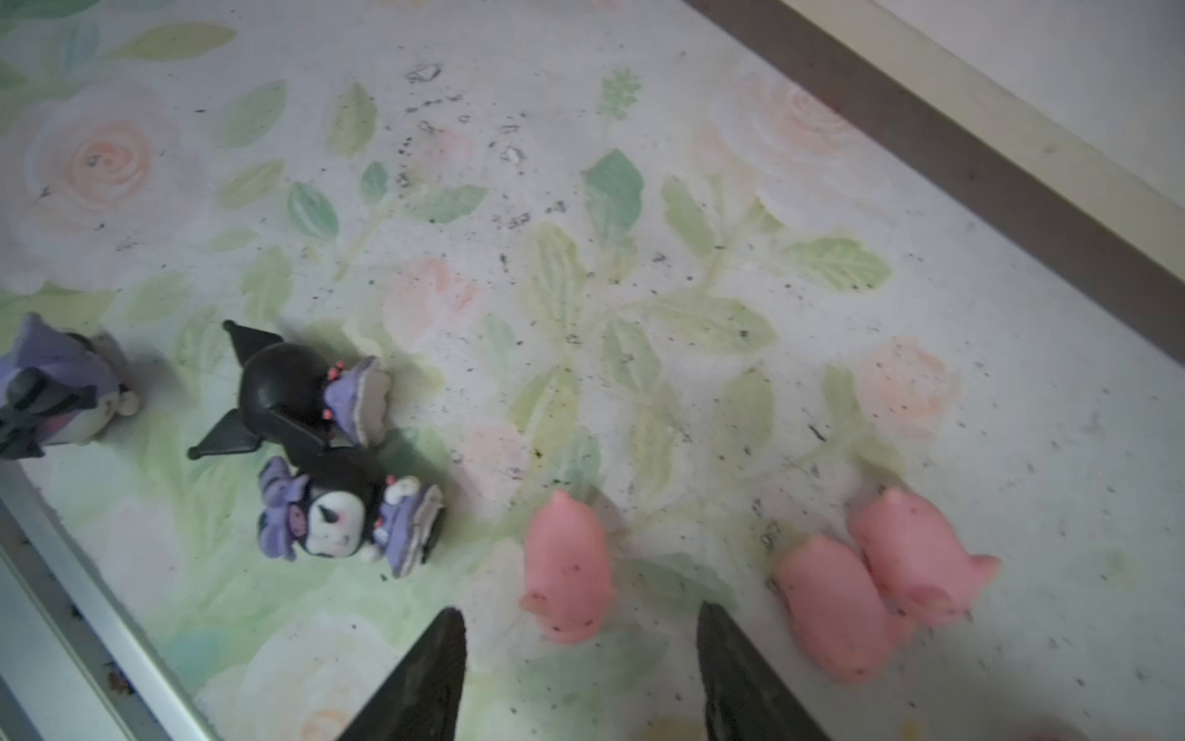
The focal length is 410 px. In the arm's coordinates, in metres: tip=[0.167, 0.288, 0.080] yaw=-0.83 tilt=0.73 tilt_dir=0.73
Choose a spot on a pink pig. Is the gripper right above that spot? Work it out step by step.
Pink pig: at (569, 590)
Going straight down, the gripper lands at: (575, 591)
Gap right in the image ≈ -0.001 m
Gap up in the image ≈ 0.000 m
Image right, in the arm's axes = (cos(yaw), sin(yaw)) = (cos(-0.83), sin(-0.83)) = (0.675, -0.738)
Image up, in the arm's axes = (-sin(yaw), cos(yaw)) = (0.738, 0.675)
Move = gap right · image right + gap up · image up = -0.001 · (0.675, -0.738) + 0.000 · (0.738, 0.675) = (-0.001, 0.001) m
Target = tip + move = (0.167, 0.288) + (-0.001, 0.001) = (0.166, 0.289) m
Length of the move = √((-0.001)² + 0.001²) = 0.001 m
Lined up (within 0.02 m)? 0.001 < 0.02, so yes
